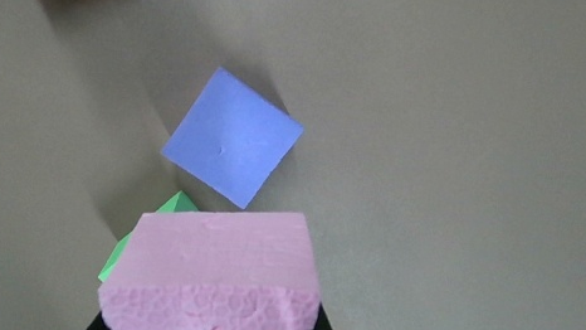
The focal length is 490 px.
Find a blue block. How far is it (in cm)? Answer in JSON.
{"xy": [233, 139], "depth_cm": 28.0}
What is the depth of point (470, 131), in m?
0.348
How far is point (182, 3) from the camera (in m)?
0.324
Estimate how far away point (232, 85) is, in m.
0.275
